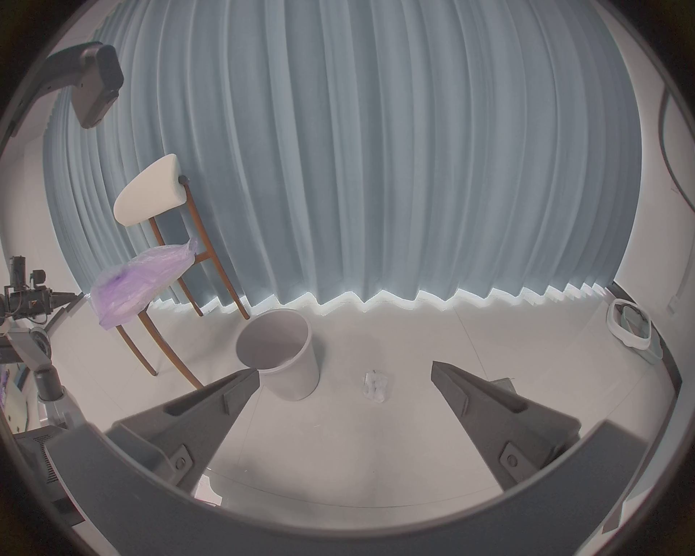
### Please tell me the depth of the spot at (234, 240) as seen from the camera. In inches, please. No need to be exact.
About 30 inches

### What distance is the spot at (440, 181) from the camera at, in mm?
About 573 millimetres

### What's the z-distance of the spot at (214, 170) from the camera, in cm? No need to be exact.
About 58 centimetres

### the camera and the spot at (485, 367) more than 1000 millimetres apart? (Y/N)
N

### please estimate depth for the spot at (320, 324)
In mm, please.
About 797 millimetres

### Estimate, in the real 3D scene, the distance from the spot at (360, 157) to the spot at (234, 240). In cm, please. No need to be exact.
About 63 centimetres

